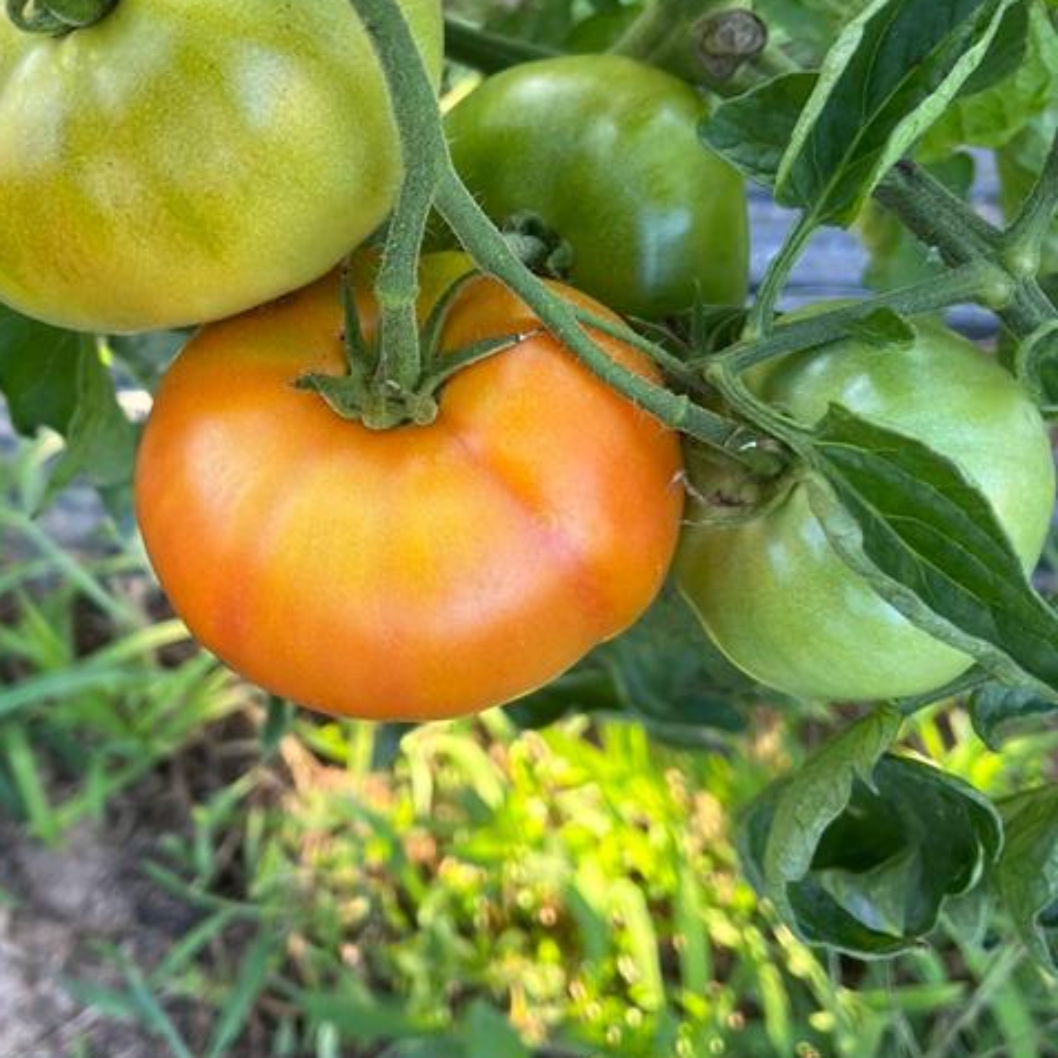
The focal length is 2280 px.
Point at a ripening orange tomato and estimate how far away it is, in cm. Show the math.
Position in the image: (403, 510)
Edges: (136, 496), (679, 523)
Size in pixels = sqrt((679 - 136)**2 + (523 - 496)**2) = 544 px
Actual size ~ 8.1 cm
Depth = focal length * actual size / size in pixels = 2280 * 8.1 / 544 = 33.9 cm
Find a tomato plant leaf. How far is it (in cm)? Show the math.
Position in the image: (867, 843)
Edges: (741, 856), (1001, 827)
Size in pixels = sqrt((1001 - 741)**2 + (856 - 827)**2) = 262 px
Actual size ~ 4.4 cm
Depth = focal length * actual size / size in pixels = 2280 * 4.4 / 262 = 38.3 cm
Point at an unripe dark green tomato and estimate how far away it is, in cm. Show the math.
Position in the image: (610, 178)
Edges: (481, 83), (745, 283)
Size in pixels = sqrt((745 - 481)**2 + (283 - 83)**2) = 331 px
Actual size ~ 5.5 cm
Depth = focal length * actual size / size in pixels = 2280 * 5.5 / 331 = 37.9 cm
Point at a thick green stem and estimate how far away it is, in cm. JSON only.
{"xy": [470, 223], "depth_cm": 31.2}
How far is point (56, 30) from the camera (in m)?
0.315
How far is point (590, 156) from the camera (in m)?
0.378
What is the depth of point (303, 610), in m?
0.337
